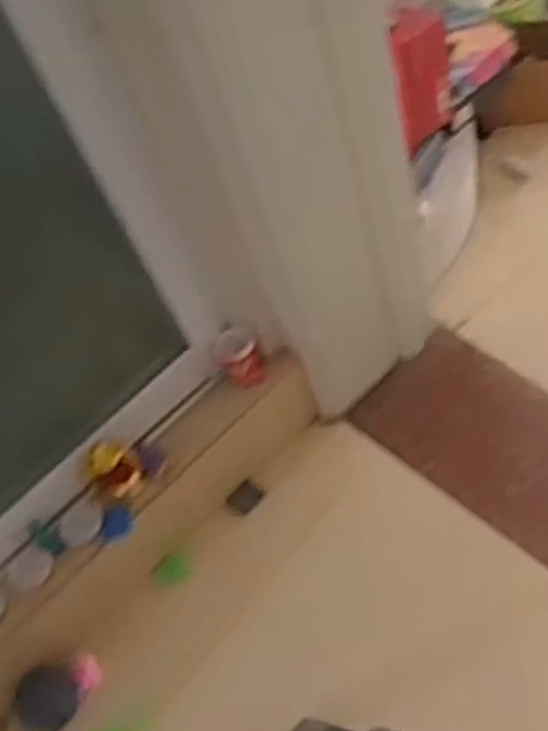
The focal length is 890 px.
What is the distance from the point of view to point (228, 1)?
1208 mm

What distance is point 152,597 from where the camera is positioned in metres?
1.648

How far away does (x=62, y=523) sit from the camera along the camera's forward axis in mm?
1543

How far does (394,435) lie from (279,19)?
2.449ft

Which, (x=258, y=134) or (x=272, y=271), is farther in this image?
(x=272, y=271)

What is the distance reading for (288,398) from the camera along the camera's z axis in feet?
5.550

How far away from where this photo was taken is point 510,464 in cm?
158.5

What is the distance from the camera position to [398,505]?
1.533m

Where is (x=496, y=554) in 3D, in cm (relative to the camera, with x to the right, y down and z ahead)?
(37.6, 31.9, 145.8)

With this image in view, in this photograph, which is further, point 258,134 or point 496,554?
point 496,554

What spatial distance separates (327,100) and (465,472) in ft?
2.169

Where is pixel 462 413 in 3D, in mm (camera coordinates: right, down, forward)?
(353, 91, 1655)

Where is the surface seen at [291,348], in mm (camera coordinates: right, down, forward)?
(37, -22, 1638)

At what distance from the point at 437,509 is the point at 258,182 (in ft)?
1.965

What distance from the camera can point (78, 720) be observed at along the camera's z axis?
5.159 ft

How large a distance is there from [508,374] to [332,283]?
38.4cm

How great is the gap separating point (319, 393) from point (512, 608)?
54.8cm

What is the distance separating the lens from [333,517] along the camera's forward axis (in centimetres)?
155.8

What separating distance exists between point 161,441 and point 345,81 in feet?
2.103

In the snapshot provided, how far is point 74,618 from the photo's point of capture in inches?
63.00
